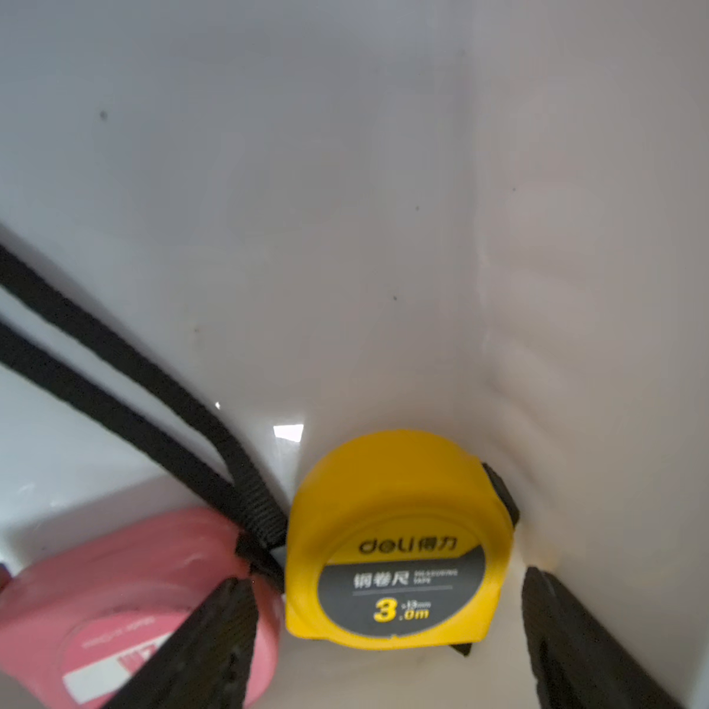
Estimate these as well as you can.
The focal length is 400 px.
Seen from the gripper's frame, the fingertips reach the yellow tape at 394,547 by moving 1 mm to the right, 19 mm up and 4 mm back.
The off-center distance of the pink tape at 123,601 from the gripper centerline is 60 mm to the left.
